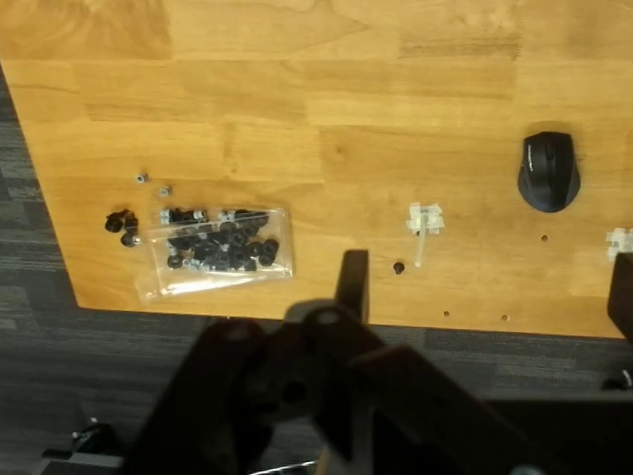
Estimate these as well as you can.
**Quick one: is the black mouse under 0.03 meters wide? Answer yes or no.**
No

**Estimate the distance between the camera and the pale taped post. Use m. No need to be exact.**
0.68

**How far is the pale taped post at pixel [625, 239] located from the black mouse at pixel [550, 169]? Use m. No need to be exact.**
0.15

